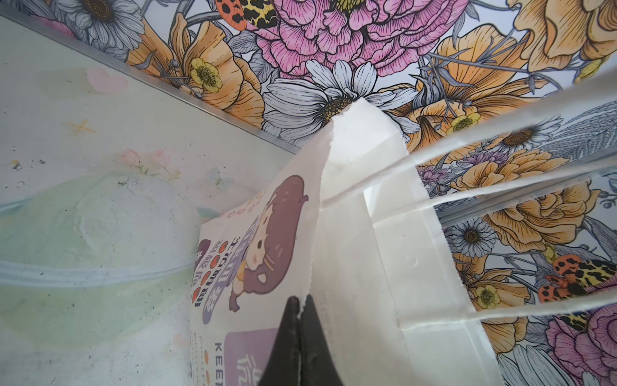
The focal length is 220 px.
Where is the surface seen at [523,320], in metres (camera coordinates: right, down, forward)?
(0.571, 0.321, 0.553)

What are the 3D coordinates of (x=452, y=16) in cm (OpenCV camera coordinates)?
(22.6, -23.4, 32.0)

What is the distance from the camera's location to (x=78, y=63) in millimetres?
337

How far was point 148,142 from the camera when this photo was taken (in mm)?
342

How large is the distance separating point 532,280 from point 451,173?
0.323 metres

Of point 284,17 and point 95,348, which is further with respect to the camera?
point 284,17

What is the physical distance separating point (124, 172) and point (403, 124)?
516 millimetres

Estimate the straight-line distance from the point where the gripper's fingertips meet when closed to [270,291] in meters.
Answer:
0.018

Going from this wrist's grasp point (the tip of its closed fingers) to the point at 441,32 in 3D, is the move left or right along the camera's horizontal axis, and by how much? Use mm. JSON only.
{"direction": "right", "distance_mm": 220}

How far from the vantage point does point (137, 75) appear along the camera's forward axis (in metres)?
0.395

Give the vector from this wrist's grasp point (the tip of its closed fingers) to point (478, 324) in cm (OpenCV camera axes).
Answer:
(14.2, 5.1, 7.6)

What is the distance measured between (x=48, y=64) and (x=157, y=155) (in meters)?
0.188

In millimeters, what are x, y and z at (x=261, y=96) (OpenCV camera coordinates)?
(-79, -170, 439)

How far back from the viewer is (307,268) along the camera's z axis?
89 mm

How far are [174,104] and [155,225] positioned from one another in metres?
0.216

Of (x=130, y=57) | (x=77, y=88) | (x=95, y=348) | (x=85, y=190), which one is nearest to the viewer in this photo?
(x=95, y=348)

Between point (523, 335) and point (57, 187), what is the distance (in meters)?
0.968

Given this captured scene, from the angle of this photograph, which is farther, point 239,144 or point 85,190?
point 239,144

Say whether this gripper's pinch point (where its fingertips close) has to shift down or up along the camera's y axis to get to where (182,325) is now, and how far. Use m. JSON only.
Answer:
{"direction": "down", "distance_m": 0.111}

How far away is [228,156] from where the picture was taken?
410 millimetres

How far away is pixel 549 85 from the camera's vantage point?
0.395 m

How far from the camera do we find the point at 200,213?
13.32 inches

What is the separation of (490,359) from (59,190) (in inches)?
18.23

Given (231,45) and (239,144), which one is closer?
(231,45)

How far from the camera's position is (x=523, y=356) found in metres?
0.535

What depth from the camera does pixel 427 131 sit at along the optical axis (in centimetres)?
48.8

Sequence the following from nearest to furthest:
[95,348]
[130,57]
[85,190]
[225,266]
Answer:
[225,266] < [95,348] < [85,190] < [130,57]
